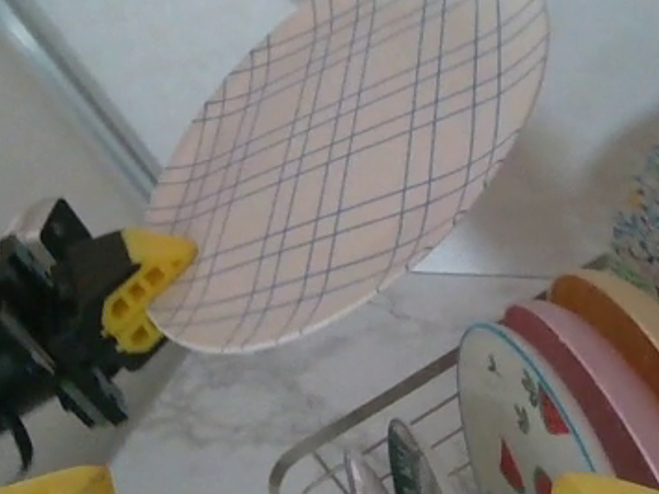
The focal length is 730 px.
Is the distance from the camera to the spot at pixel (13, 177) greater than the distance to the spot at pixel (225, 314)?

Yes.

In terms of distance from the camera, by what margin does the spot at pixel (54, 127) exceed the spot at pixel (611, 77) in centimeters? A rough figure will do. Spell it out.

Thirty-six centimetres.

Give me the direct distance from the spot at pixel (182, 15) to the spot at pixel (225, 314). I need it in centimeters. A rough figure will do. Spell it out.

Forty-two centimetres.

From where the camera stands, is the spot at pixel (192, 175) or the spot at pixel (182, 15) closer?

The spot at pixel (192, 175).

